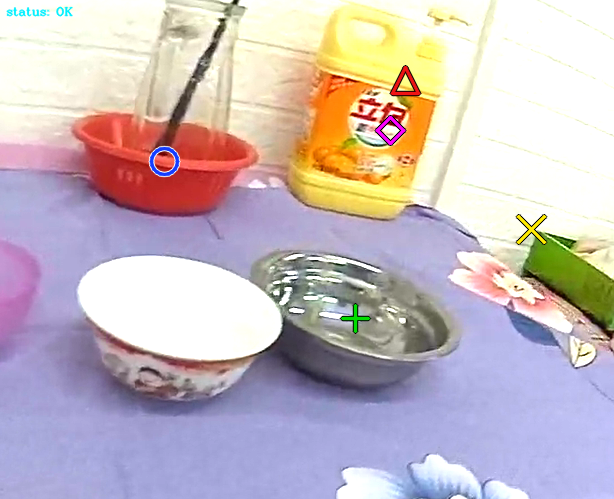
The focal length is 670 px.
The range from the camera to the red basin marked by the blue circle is 575 mm.
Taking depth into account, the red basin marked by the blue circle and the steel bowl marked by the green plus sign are 225 mm apart.
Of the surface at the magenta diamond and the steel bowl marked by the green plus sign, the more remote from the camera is the surface at the magenta diamond.
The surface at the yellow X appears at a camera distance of 1061 mm.
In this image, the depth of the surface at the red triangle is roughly 732 mm.
